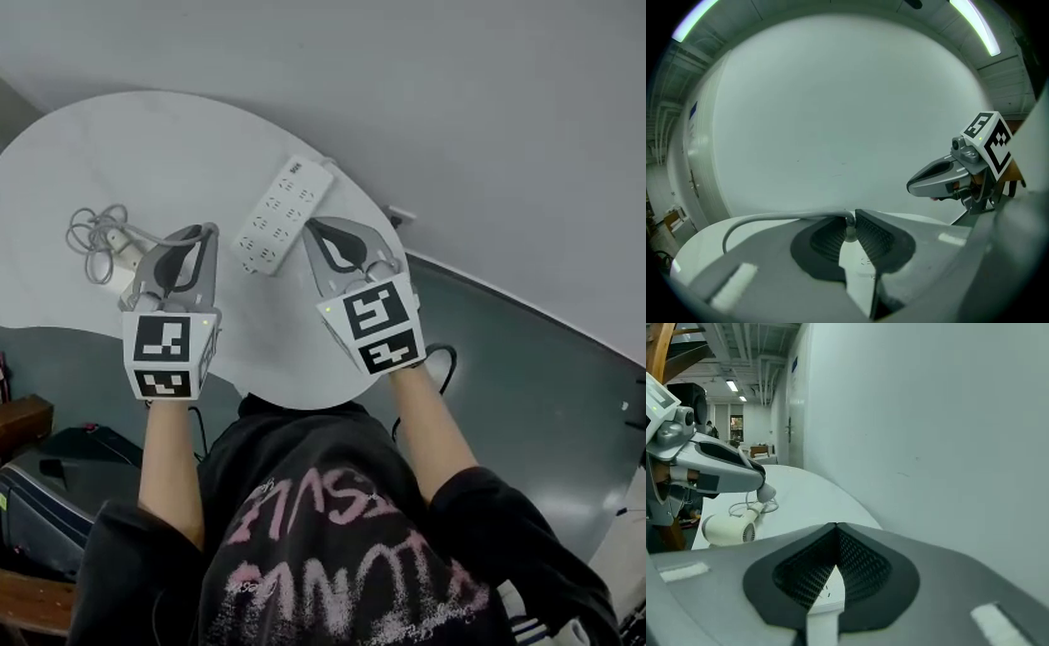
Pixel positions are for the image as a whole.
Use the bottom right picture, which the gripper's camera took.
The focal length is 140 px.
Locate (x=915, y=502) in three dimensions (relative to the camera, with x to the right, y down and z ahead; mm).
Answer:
(164, 48, 343)

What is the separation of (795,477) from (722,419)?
4.362m

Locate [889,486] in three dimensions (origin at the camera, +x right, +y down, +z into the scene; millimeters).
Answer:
(120, 7, 411)

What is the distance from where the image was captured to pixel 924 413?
0.273 metres

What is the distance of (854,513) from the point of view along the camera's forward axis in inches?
18.91

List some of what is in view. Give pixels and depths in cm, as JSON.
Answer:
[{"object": "hair dryer", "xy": [730, 529], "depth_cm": 26.6}]

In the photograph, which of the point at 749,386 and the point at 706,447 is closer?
the point at 706,447

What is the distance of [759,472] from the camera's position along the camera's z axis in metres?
0.161

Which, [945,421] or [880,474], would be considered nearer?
[945,421]

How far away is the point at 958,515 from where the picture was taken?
10.04 inches

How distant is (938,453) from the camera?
0.891 ft

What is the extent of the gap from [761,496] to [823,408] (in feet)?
2.216

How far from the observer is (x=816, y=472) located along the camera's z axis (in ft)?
2.960

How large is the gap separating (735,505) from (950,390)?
67.9 centimetres

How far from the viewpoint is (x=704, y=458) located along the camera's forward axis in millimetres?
109

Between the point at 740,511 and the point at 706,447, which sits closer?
the point at 706,447

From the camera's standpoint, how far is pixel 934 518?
304 mm

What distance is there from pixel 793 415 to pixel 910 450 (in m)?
1.485
